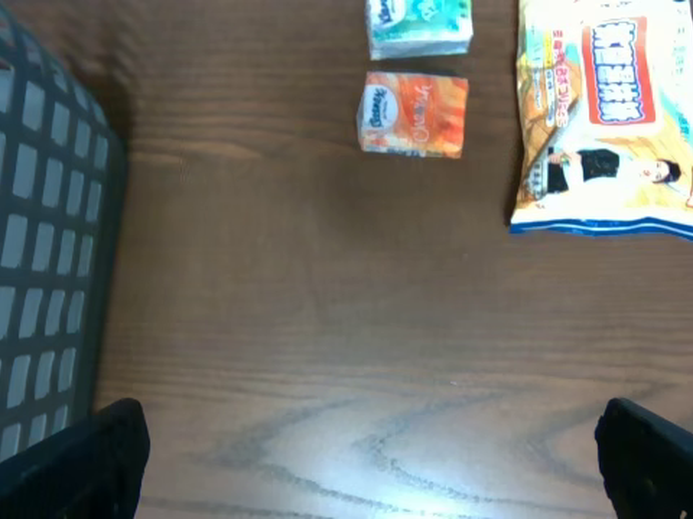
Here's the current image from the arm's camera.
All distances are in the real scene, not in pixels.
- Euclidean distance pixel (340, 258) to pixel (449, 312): 88 mm
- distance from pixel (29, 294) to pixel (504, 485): 316 mm
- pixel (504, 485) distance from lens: 317 mm
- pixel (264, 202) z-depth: 356 mm
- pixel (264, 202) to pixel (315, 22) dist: 150 mm
